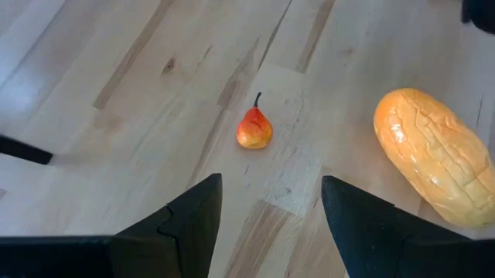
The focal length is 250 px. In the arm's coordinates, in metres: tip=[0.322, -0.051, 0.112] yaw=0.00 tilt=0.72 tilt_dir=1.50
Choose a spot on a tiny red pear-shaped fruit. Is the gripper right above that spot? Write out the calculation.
Tiny red pear-shaped fruit: pixel (254, 130)
Where the gripper would land: (254, 210)
Offset right in the image ≈ -0.002 m
Offset up in the image ≈ 0.059 m
Image right, in the arm's axes = (cos(yaw), sin(yaw)) = (cos(0.00), sin(0.00)) = (1.000, 0.000)
Image up, in the arm's axes = (-sin(yaw), cos(yaw)) = (0.000, 1.000)
Move = offset right * image right + offset up * image up = -0.002 * (1.000, 0.000) + 0.059 * (0.000, 1.000) = (-0.002, 0.059) m
Target = tip + move = (0.322, -0.051) + (-0.002, 0.059) = (0.320, 0.008) m
Distance to move = sqrt((-0.002)^2 + 0.059^2) = 0.059 m
Lined up (within 0.02 m)? 0.059 >= 0.02, so no
